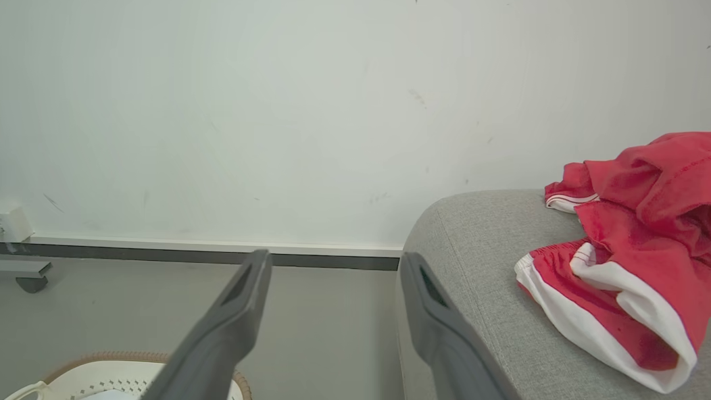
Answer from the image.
[request] Please verify whether the lens is less than 0.12 m from the clothing at 645,254.
[reply] no
[request] Depth-wise, the point at 19,315 or the point at 664,362: which comes first? Reply in plain English.
[reply] It's the point at 664,362.
[request] In this picture, how far from the camera is the point at 579,3? Reply in plain English.
[reply] The camera is 0.60 m from the point at 579,3.
[request] Based on this photo, what's the distance between the clothing at 645,254 and the point at 95,330? Reply in plain English.
[reply] About 0.89 m.
[request] Could you estimate how far the point at 95,330 is from the camera? Reply in plain English.
[reply] It's about 0.64 m away.
